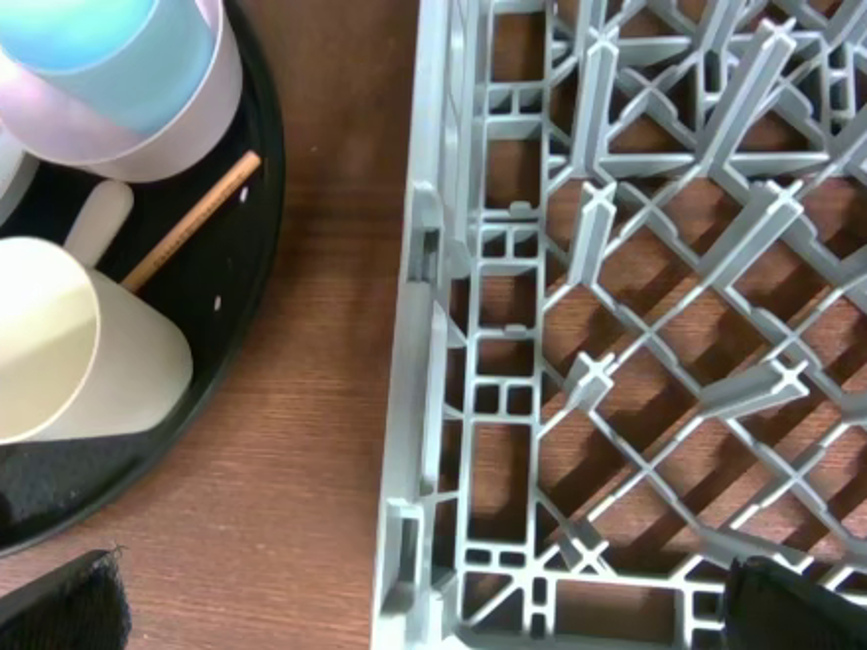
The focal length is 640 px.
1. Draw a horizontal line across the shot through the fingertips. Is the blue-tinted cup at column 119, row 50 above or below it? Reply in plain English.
In the shot, the blue-tinted cup at column 119, row 50 is above the fingertips.
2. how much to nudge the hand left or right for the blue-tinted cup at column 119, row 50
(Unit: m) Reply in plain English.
Lining my fingers up with the blue-tinted cup at column 119, row 50 takes a sideways move of 0.117 metres to the left.
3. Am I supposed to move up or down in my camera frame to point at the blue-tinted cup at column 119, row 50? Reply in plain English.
For the jaws to point directly at the blue-tinted cup at column 119, row 50, the camera frame direction is up.
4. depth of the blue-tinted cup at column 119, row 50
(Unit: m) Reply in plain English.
From the lens, the blue-tinted cup at column 119, row 50 is about 0.239 metres away.
